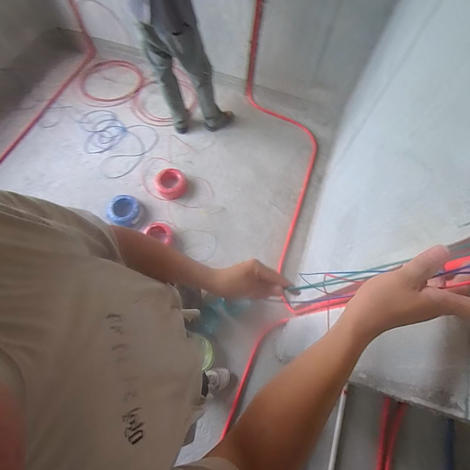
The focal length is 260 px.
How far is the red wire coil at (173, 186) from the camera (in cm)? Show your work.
Endpoints: (154, 184), (187, 184)
True size: about 24.0 cm
Apparent size = 187 - 154 = 33 px
Depth = focal length * true size / apparent size = 260 * 24.0 / 33 = 189.1 cm
